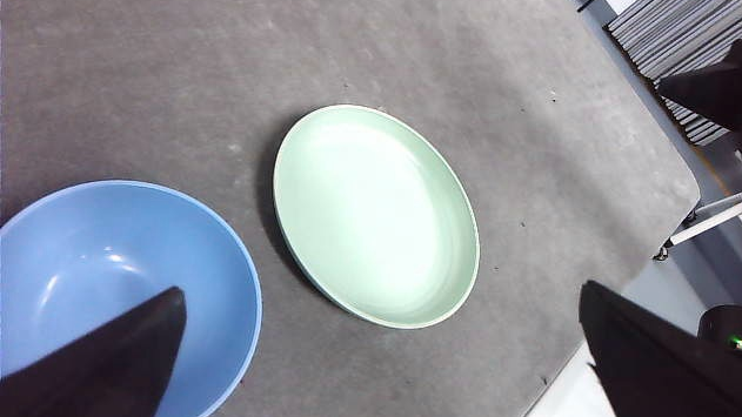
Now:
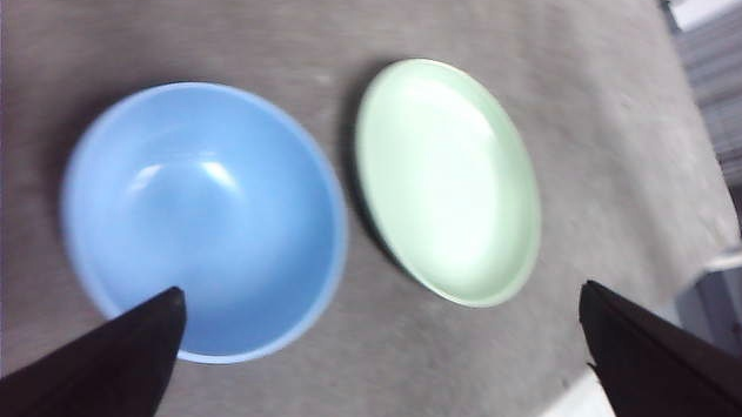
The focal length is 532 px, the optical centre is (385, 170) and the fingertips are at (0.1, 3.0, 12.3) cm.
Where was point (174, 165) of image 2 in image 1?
[80, 268]
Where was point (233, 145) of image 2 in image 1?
[137, 234]
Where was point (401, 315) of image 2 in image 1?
[354, 355]
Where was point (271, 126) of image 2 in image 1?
[174, 208]
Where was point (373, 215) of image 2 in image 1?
[304, 266]
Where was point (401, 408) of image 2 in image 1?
out of view
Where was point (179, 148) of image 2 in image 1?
[82, 251]
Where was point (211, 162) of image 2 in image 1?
[116, 258]
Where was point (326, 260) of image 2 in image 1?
[249, 326]
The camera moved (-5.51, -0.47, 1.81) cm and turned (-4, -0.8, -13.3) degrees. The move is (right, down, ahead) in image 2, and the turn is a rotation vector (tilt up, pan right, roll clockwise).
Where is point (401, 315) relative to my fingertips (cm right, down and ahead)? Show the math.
Same point in image 1: (354, 355)
Lens distortion: small
Corrected for the turn = (354, 355) rotated by (4, 0.8, 13.3) degrees = (325, 304)
Disparity in x = 325 − 401 = -76 px
Pixels from centre = 325 − 385 = -60 px
Depth = (focal length × move right − pixels from centre × move ahead) / disparity = (532 × (-5.51) − (-60) × 1.81) / (-76) = (-2931.32 − (-108.6)) / (-76) = -2822.72 / (-76) = 37.1 cm
Right of the camera = (x − centre x) × depth / focal length = (401 − 385) × 37.1 / 532 = 1.1 cm
Down from the camera = (y − centre y) × depth / focal length = (315 − 170) × 37.1 / 532 = 10.1 cm
From the fingertips = (right, down, depth) − fingertips = (1.1, 10.1, 37.1) − (0.1, 3.0, 12.3) = (1.0, 7.1, 24.8) cm
If I closed now, would that point be between the fingertips? no
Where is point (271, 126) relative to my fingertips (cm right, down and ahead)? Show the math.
Same point in image 1: (174, 208)
Lens distortion: small
Corrected for the turn = (174, 208) rotated by (4, 0.8, 13.3) degrees = (184, 123)
Disparity in x = 184 − 271 = -87 px
Pixels from centre = 184 − 385 = -201 px
Depth = (focal length × move right − pixels from centre × move ahead) / disparity = (532 × (-5.51) − (-201) × 1.81) / (-87) = (-2931.32 − (-363.81)) / (-87) = -2567.51 / (-87) = 29.5 cm
Right of the camera = (x − centre x) × depth / focal length = (271 − 385) × 29.5 / 532 = -6.3 cm
Down from the camera = (y − centre y) × depth / focal length = (126 − 170) × 29.5 / 532 = -2.4 cm
From the fingertips = (right, down, depth) − fingertips = (-6.3, -2.4, 29.5) − (0.1, 3.0, 12.3) = (-6.4, -5.4, 17.2) cm
If I closed now, would that point be between the fingertips? no
